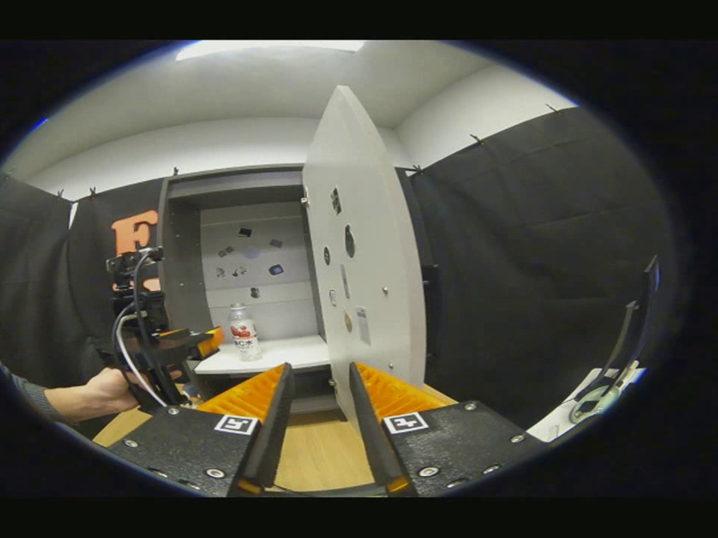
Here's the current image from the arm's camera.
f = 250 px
**Estimate the camera's range to the cabinet door at (365,269). (in inches) A rough figure will do. Digits only.**
10

**Depth to pixel (301,267), please. (in inches) A rough figure will do. Digits only.**
33

**Can you tell how much farther the camera is from pixel (461,394) than from pixel (219,292)? (in inches) A rough figure will do. Digits only.**
12

**What's the distance to pixel (452,209) from the camera position? (in inches) A rough figure will do. Digits only.**
45

**How far does the camera sit from pixel (251,291)? (in inches) A rough figure will do. Digits only.**
30

**How far from the camera would you say pixel (273,170) is? (in inches) A rough figure will do. Digits only.**
22

**Find the distance between pixel (252,311) and the camera. (in inches) A rough figure will do. Digits only.**
30

